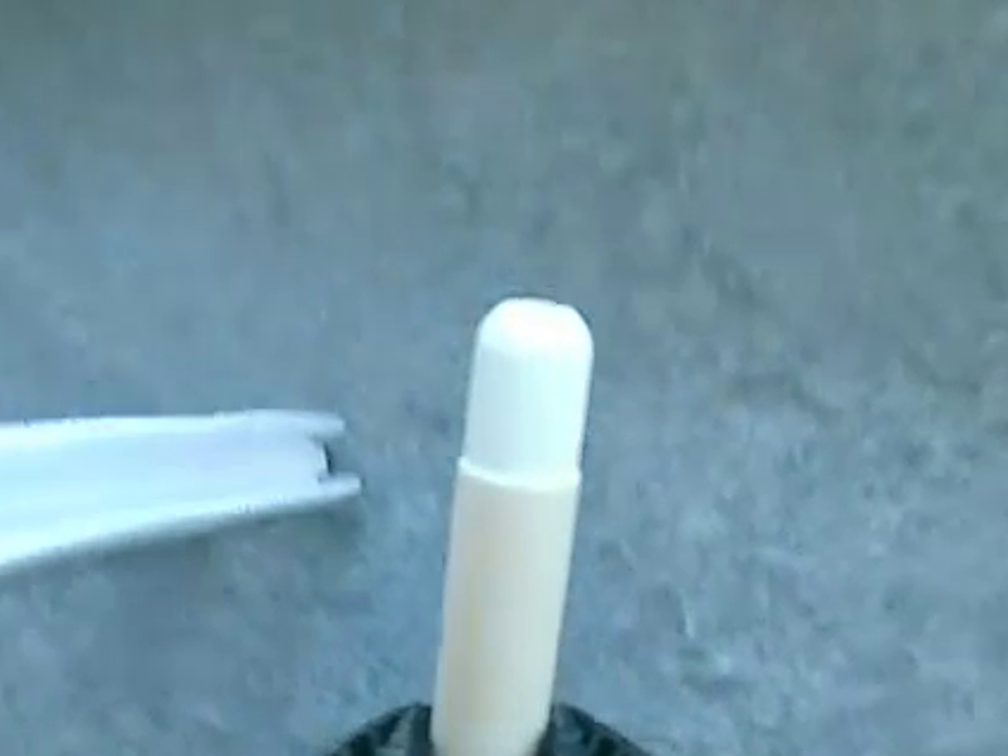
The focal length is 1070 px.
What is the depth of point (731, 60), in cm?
28.8
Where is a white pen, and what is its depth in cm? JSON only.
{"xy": [512, 509], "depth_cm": 10.8}
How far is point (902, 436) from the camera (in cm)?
22.9
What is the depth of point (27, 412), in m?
0.315
